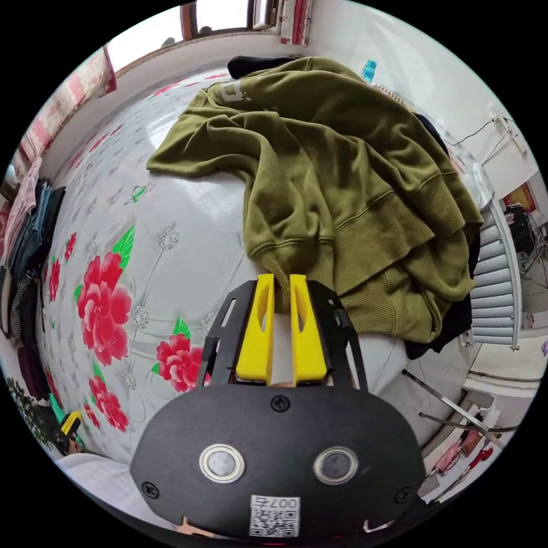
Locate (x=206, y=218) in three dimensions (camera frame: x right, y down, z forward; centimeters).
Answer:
(-12.7, -11.2, 27.2)

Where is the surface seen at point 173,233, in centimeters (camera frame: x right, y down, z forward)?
(-19.5, -8.8, 26.7)

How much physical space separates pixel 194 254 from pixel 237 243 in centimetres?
7.8

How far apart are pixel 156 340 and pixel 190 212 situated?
0.251 metres

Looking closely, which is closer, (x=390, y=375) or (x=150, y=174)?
(x=390, y=375)

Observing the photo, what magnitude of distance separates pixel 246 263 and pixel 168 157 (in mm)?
367

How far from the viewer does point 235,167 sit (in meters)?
0.282

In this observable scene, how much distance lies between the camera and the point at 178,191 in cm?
28.5

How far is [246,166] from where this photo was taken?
0.882ft

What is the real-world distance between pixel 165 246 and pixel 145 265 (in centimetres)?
5.9

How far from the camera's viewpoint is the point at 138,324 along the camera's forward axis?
23.5 centimetres

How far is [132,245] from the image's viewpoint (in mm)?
263

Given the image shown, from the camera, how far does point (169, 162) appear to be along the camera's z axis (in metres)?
0.293

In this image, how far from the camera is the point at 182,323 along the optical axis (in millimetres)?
239

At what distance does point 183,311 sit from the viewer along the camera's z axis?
0.243 m

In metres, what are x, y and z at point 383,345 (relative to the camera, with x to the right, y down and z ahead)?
(0.200, 0.120, 0.240)

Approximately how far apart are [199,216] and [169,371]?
29.2cm

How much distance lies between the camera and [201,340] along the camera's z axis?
22.8 cm

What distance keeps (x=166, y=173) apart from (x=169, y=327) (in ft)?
1.197
